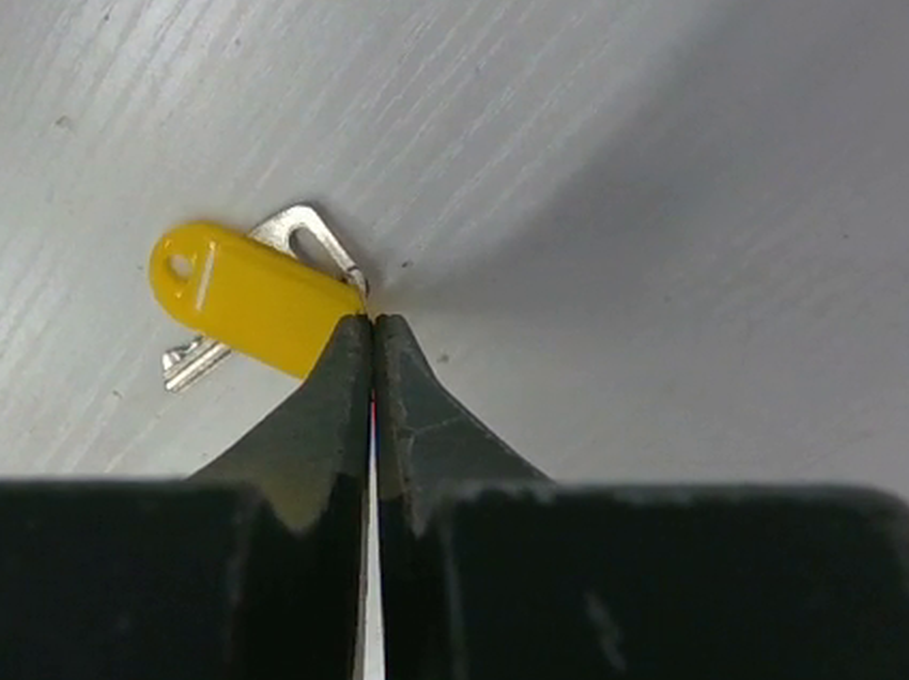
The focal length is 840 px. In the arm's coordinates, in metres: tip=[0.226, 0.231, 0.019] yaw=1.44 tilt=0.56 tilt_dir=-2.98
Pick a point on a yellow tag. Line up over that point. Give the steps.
Yellow tag: at (225, 285)
Where the gripper would land: (385, 305)
Error right in the image ≈ -0.030 m
Error up in the image ≈ 0.004 m
Image right, in the arm's axes = (cos(yaw), sin(yaw)) = (cos(1.44), sin(1.44)) = (0.130, 0.991)
Image up, in the arm's axes = (-sin(yaw), cos(yaw)) = (-0.991, 0.130)
Move = error right · image right + error up · image up = -0.030 · (0.130, 0.991) + 0.004 · (-0.991, 0.130) = (-0.008, -0.029) m
New position = tip + move = (0.226, 0.231) + (-0.008, -0.029) = (0.218, 0.202) m
Distance to move = √((-0.008)² + (-0.029)²) = 0.030 m
Lined up before the move (within 0.02 m)? 0.030 ≥ 0.02, so no
